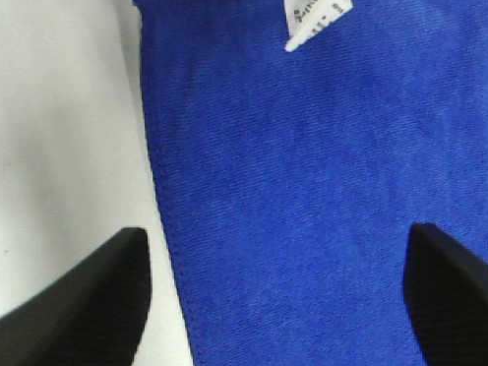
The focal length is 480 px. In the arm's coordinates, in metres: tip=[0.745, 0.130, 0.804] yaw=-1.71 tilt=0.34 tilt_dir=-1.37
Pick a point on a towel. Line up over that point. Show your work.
Towel: pixel (437, 105)
Going straight down, the gripper lands at: (215, 170)
Offset right in the image ≈ 0.098 m
Offset up in the image ≈ 0.021 m
Image right, in the arm's axes = (cos(yaw), sin(yaw)) = (cos(-1.71), sin(-1.71)) = (-0.139, -0.990)
Image up, in the arm's axes = (-sin(yaw), cos(yaw)) = (0.990, -0.139)
Move = offset right * image right + offset up * image up = 0.098 * (-0.139, -0.990) + 0.021 * (0.990, -0.139) = (0.007, -0.100) m
Target = tip + move = (0.745, 0.130) + (0.007, -0.100) = (0.752, 0.030) m
Length of the move = sqrt(0.007^2 + (-0.100)^2) = 0.100 m
Lined up before the move (within 0.02 m)? 0.100 >= 0.02, so no
